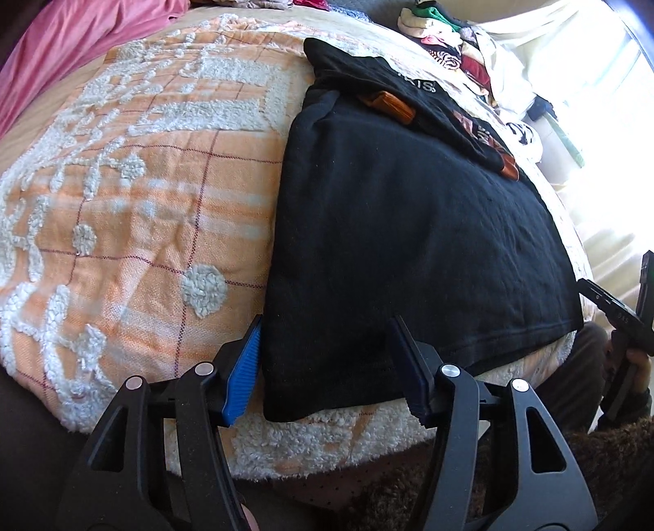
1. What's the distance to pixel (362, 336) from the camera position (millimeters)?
Approximately 117 millimeters.
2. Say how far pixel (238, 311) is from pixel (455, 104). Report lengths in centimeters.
About 52.3 centimeters.
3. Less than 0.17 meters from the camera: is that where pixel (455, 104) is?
no
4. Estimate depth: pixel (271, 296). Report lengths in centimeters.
The camera is 11.0 centimeters from pixel (271, 296).
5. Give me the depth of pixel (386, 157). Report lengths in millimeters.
About 172 millimeters.
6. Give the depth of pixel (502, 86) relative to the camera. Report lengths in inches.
Approximately 45.6 inches.
